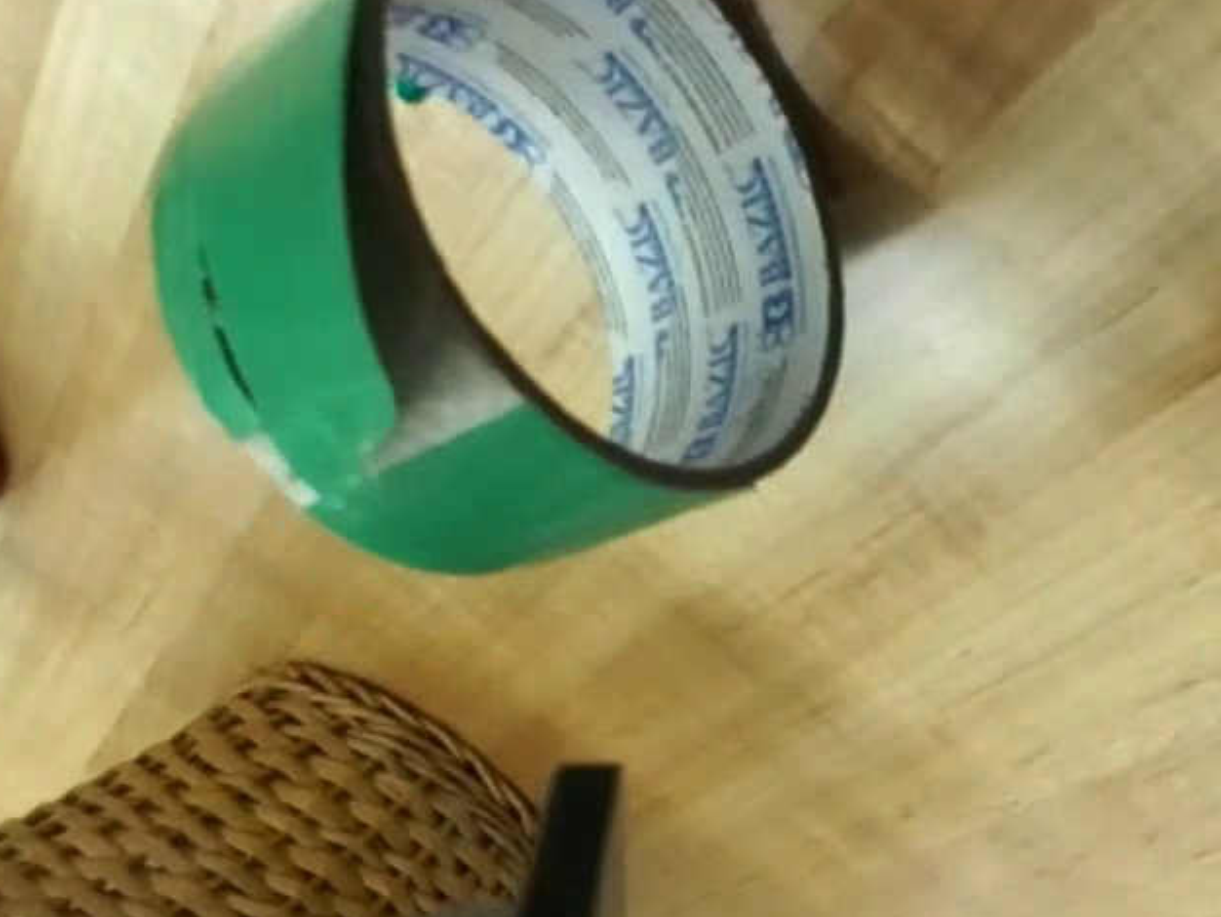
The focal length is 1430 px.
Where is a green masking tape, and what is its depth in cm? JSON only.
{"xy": [357, 381], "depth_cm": 16.6}
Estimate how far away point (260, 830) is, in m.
0.325
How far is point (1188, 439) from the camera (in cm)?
22.5
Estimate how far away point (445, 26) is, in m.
0.198
